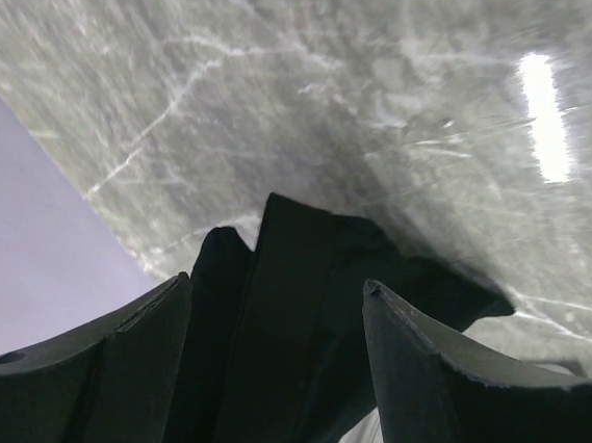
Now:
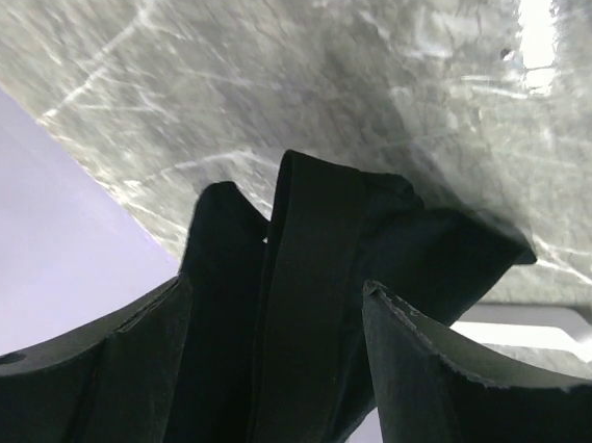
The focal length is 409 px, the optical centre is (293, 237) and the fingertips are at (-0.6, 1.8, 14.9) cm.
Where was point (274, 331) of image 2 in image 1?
[248, 337]
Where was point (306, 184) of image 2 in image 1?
[284, 220]
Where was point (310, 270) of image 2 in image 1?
[284, 289]
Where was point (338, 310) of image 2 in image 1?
[307, 326]
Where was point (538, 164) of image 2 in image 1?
[493, 215]
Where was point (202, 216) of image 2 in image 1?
[205, 255]
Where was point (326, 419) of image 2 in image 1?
[292, 422]
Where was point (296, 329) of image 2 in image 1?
[268, 337]
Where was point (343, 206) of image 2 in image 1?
[315, 239]
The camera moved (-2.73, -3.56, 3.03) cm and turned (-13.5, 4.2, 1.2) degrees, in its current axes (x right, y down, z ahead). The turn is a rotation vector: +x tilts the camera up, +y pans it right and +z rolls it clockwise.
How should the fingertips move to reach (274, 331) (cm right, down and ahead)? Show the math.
Same point in image 1: (248, 337)
Lens distortion: small
Corrected for the turn = (248, 337) rotated by (13.5, -4.2, -1.2) degrees = (220, 240)
Disparity in y = 240 − 331 = -91 px
Pixels from centre = 240 − 237 = 3 px
Depth = (focal length × move down − pixels from centre × move ahead) / disparity = (409 × (-3.56) − 3 × 3.03) / (-91) = (-1456.04 − 9.09) / (-91) = -1465.13 / (-91) = 16.1 cm
Right of the camera = (x − centre x) × depth / focal length = (274 − 293) × 16.1 / 409 = -0.7 cm
Down from the camera = (y − centre y) × depth / focal length = (331 − 237) × 16.1 / 409 = 3.7 cm
Offset = (right, down, depth) − fingertips = (-0.7, 3.7, 16.1) − (-0.6, 1.8, 14.9) = (-0.1, 1.9, 1.2) cm
Would the fingertips close on that exact spot? no
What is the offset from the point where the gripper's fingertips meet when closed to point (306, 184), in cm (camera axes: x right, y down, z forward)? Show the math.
Same point in image 1: (284, 220)
Lens distortion: small
Corrected for the turn = (284, 220) rotated by (13.5, -4.2, -1.2) degrees = (251, 121)
Disparity in y = 121 − 184 = -63 px
Pixels from centre = 121 − 237 = -116 px
Depth = (focal length × move down − pixels from centre × move ahead) / disparity = (409 × (-3.56) − (-116) × 3.03) / (-63) = (-1456.04 − (-351.48)) / (-63) = -1104.56 / (-63) = 17.5 cm
Right of the camera = (x − centre x) × depth / focal length = (306 − 293) × 17.5 / 409 = 0.6 cm
Down from the camera = (y − centre y) × depth / focal length = (184 − 237) × 17.5 / 409 = -2.3 cm
Offset = (right, down, depth) − fingertips = (0.6, -2.3, 17.5) − (-0.6, 1.8, 14.9) = (1.2, -4.1, 2.6) cm
Would the fingertips close on that exact spot? no
